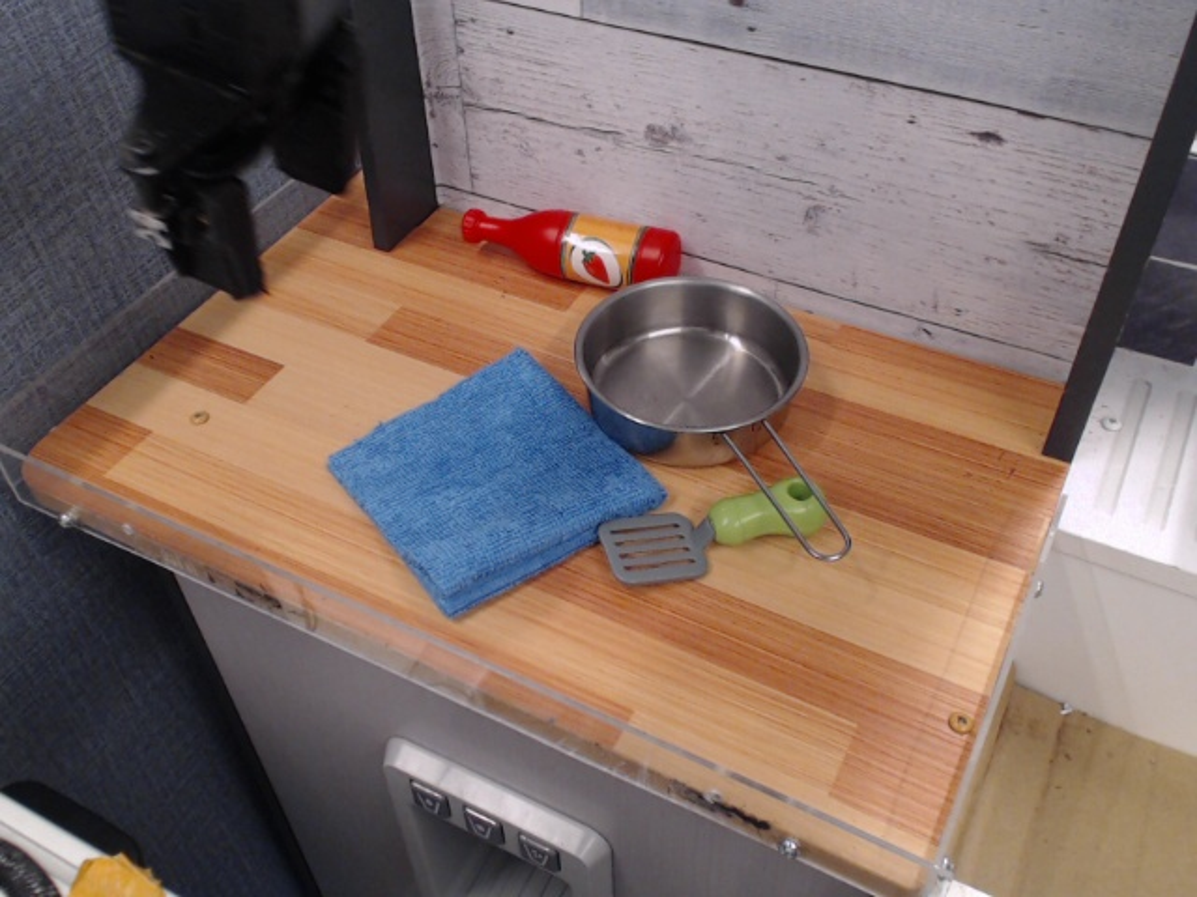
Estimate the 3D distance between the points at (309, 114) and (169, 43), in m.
0.067
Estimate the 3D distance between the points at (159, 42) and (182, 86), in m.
0.013
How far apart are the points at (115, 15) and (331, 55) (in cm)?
6.5
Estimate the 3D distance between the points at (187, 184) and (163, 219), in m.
0.012
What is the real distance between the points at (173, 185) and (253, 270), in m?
0.042
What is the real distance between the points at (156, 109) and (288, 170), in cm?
8.4
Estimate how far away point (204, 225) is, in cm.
32.0
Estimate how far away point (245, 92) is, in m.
0.311
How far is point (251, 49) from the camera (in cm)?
30.1
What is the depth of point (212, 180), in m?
0.314
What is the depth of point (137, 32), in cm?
31.0
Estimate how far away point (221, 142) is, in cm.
32.8
